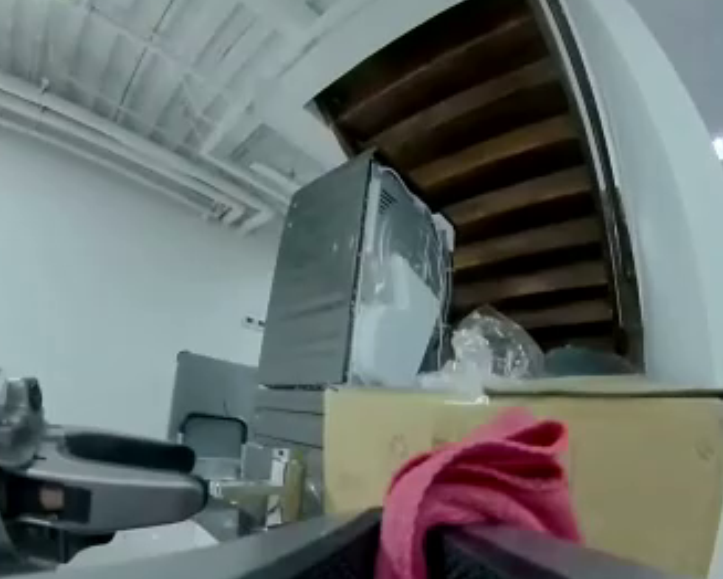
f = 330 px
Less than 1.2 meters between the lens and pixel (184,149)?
No.
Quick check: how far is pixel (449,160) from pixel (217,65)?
Roughly 1.40 meters.
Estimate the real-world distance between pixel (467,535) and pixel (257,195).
Roughly 2.70 meters.
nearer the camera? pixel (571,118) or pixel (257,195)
Pixel (571,118).
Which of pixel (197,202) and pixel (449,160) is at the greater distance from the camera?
Pixel (197,202).
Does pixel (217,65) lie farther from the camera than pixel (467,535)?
Yes.
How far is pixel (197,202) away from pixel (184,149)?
Roughly 0.41 meters.
